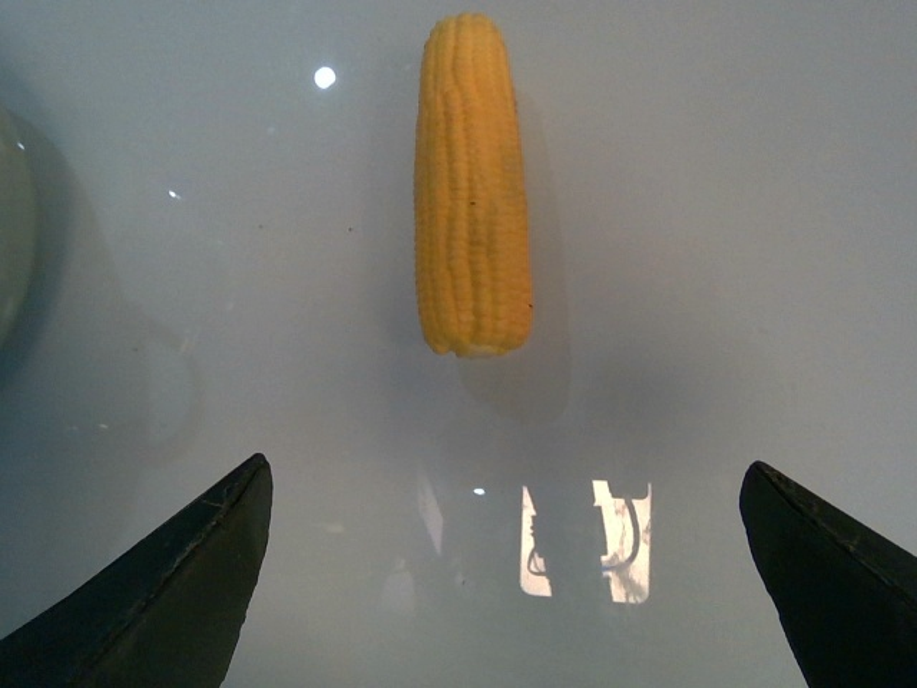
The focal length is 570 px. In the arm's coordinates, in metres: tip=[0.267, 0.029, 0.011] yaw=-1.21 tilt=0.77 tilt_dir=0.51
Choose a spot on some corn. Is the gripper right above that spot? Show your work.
Corn: at (474, 187)
Where the gripper would land: (527, 484)
Error right in the picture: about -0.016 m
Error up in the picture: about 0.115 m
Picture right, in the arm's axes = (cos(yaw), sin(yaw)) = (cos(-1.21), sin(-1.21)) = (0.353, -0.936)
Picture up, in the arm's axes = (-sin(yaw), cos(yaw)) = (0.936, 0.353)
Move = error right * picture right + error up * picture up = -0.016 * (0.353, -0.936) + 0.115 * (0.936, 0.353) = (0.102, 0.056) m
Goal = tip + move = (0.267, 0.029) + (0.102, 0.056) = (0.369, 0.085) m
Distance to move = sqrt(0.102^2 + 0.056^2) = 0.116 m
Lined up (within 0.02 m)? 0.116 >= 0.02, so no
